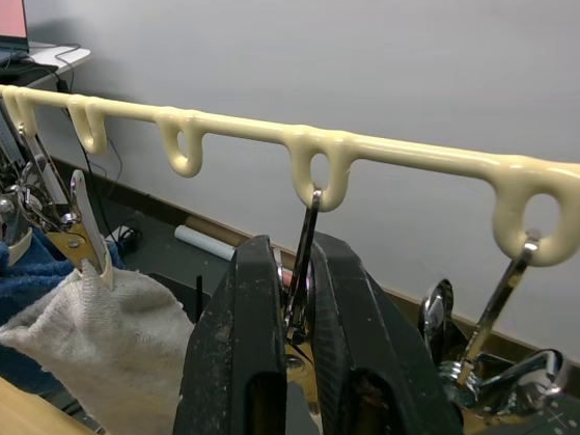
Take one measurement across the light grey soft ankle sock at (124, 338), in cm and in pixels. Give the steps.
Physical size ~ 7.0 cm
Edges: (76, 398), (167, 288)
Size in pixels = sqrt((167 - 76)**2 + (398 - 288)**2) = 143 px
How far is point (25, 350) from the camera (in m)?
0.164
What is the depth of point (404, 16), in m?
0.689
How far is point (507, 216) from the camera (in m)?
0.078
